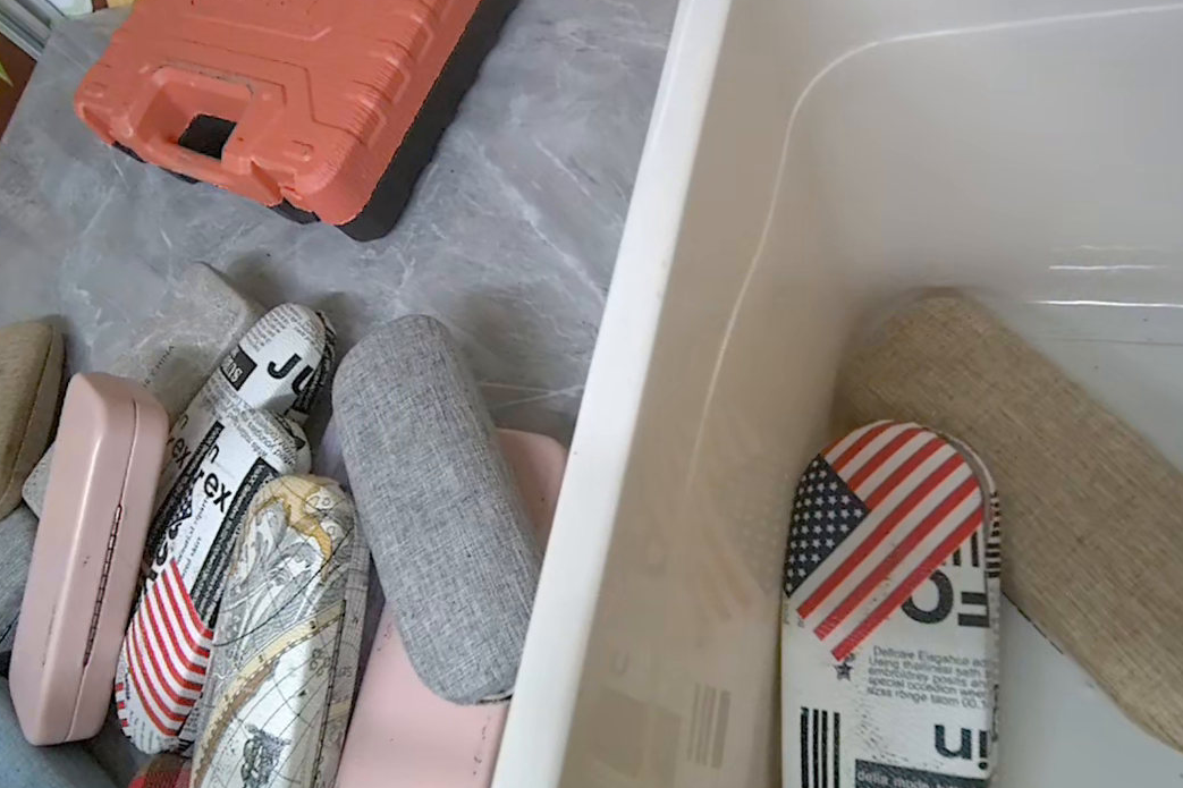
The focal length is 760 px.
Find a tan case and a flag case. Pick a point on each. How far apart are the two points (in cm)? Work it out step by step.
Tan case: at (1095, 522), depth: about 23.3 cm
Flag case: at (890, 683), depth: about 23.0 cm
Offset across the image: about 7.8 cm
Depth offset = 23.3 - 23.0 = 0.3 cm
Total distance = sqrt(offset across the image^2 + depth offset^2) = sqrt(7.8^2 + 0.3^2) = 7.8 cm
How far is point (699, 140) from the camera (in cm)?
16.3
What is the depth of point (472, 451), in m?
0.29
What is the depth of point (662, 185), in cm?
16.2
